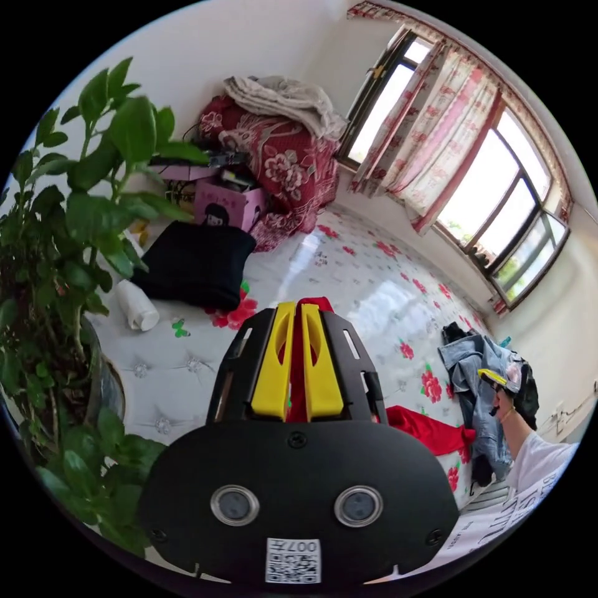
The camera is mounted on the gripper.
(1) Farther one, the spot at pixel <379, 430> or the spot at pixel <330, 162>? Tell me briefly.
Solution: The spot at pixel <330, 162>, I'd say.
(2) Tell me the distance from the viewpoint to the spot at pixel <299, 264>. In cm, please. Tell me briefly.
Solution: Somewhere near 70.0 centimeters.
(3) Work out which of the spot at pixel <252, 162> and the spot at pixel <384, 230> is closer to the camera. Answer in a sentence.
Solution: The spot at pixel <252, 162> is closer to the camera.
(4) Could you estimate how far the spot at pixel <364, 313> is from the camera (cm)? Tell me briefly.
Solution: Somewhere near 65.9 centimeters.
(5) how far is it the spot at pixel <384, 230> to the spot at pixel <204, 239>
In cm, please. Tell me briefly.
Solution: Approximately 165.1 centimeters.
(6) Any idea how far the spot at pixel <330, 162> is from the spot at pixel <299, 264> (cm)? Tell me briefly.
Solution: Just about 94.3 centimeters.
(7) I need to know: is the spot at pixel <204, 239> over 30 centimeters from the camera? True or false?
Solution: True.
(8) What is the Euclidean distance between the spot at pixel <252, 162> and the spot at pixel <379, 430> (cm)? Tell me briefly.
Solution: Looks like 76.1 centimeters.
